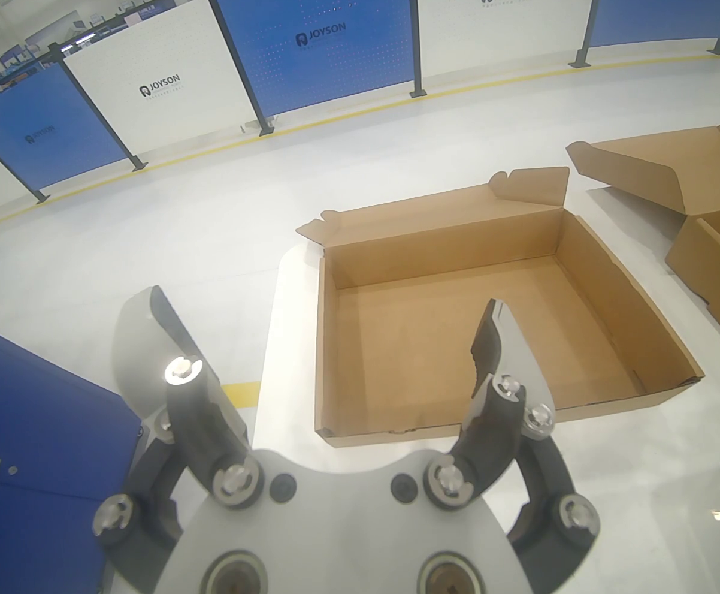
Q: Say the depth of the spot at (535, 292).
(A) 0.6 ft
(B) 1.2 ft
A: B
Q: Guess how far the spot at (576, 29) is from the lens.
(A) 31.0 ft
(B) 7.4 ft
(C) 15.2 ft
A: B
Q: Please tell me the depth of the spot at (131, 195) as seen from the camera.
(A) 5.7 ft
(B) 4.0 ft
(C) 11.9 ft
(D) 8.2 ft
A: D
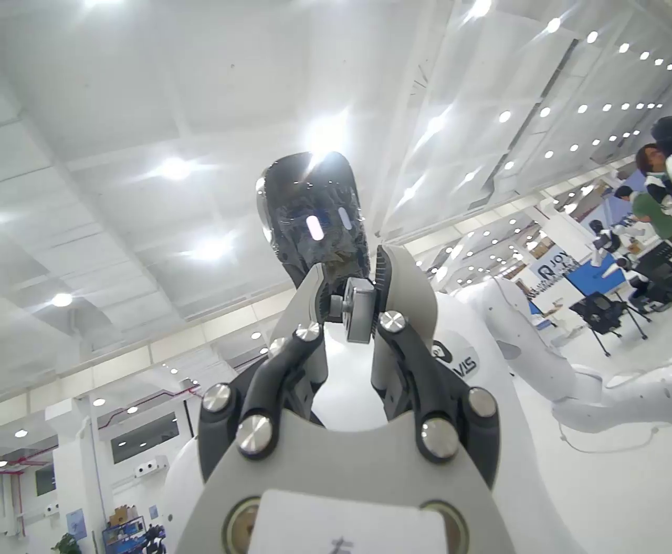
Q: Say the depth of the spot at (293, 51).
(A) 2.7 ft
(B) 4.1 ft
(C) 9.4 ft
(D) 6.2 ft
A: C
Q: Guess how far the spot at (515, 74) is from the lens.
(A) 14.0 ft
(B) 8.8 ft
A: A
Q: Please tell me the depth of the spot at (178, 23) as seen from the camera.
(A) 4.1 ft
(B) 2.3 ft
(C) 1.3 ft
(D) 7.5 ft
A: D
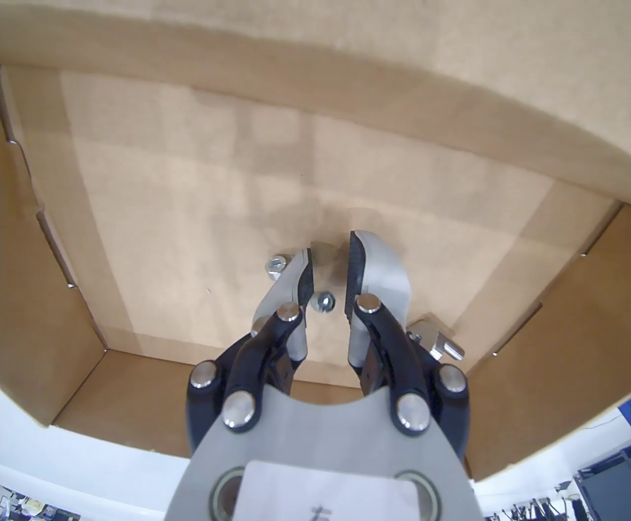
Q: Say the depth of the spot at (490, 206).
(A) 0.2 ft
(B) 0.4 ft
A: B
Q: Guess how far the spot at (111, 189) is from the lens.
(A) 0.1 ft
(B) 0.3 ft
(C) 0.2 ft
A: B
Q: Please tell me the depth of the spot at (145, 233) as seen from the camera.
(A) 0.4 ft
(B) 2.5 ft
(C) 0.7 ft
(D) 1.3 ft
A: A
